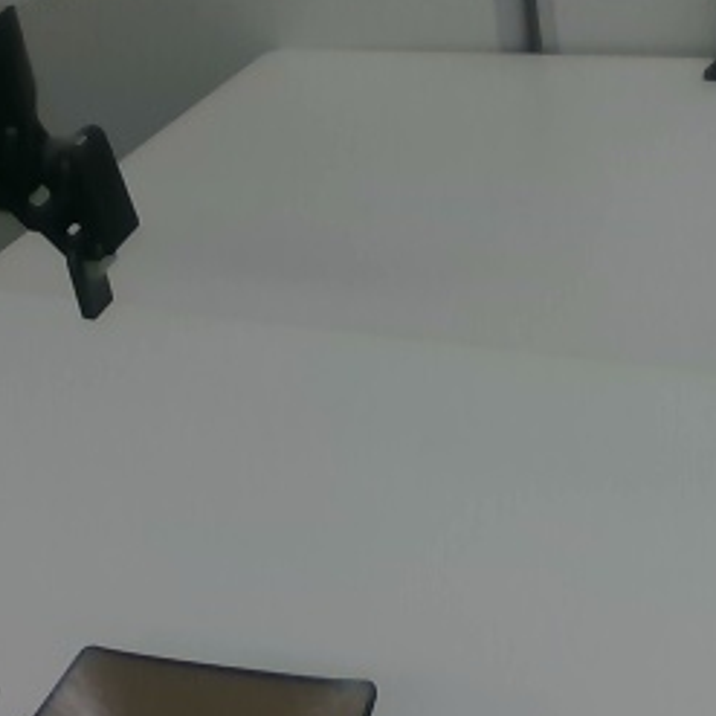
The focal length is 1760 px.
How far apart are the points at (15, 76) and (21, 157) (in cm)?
4.0
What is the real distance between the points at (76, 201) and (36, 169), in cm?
2.6
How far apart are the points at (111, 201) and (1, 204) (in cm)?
5.4
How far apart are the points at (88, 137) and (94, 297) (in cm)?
9.0
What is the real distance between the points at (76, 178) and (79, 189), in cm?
0.7
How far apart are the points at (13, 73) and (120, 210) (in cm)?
8.5
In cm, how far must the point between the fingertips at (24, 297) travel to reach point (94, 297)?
5.3
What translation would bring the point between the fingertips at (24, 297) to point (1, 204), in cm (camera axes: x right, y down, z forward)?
0.1, -4.1, -6.4
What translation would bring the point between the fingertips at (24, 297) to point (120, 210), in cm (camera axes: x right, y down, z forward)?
5.9, -3.9, -5.9
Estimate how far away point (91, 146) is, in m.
0.852
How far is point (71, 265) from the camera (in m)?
0.890
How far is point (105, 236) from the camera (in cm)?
86.5
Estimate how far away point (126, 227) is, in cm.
88.1
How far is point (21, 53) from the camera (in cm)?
84.3
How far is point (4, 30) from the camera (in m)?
0.825
